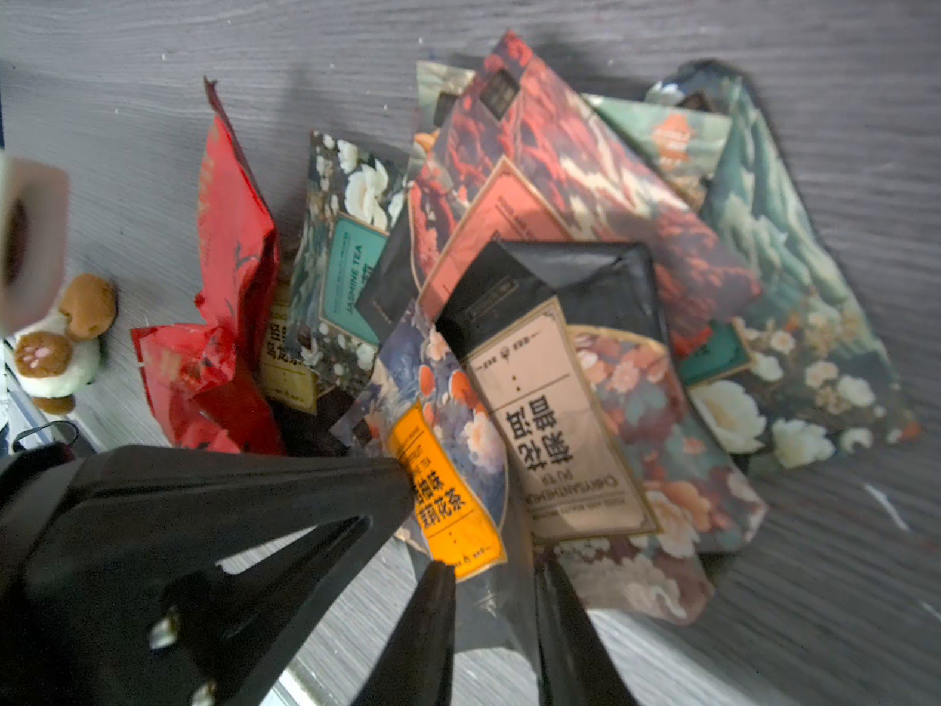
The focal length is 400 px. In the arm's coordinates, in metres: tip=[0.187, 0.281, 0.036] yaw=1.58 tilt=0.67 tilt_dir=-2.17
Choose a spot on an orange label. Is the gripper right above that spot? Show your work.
Orange label: at (460, 530)
Where the gripper would land: (508, 579)
Error right in the image ≈ -0.013 m
Error up in the image ≈ 0.007 m
Image right, in the arm's axes = (cos(yaw), sin(yaw)) = (cos(1.58), sin(1.58)) = (-0.009, 1.000)
Image up, in the arm's axes = (-sin(yaw), cos(yaw)) = (-1.000, -0.009)
Move = error right × image right + error up × image up = -0.013 × (-0.009, 1.000) + 0.007 × (-1.000, -0.009) = (-0.007, -0.013) m
Goal = tip + move = (0.187, 0.281) + (-0.007, -0.013) = (0.180, 0.268) m
Length of the move = √((-0.007)² + (-0.013)²) = 0.015 m
Lined up (within 0.02 m)? 0.015 < 0.02, so yes
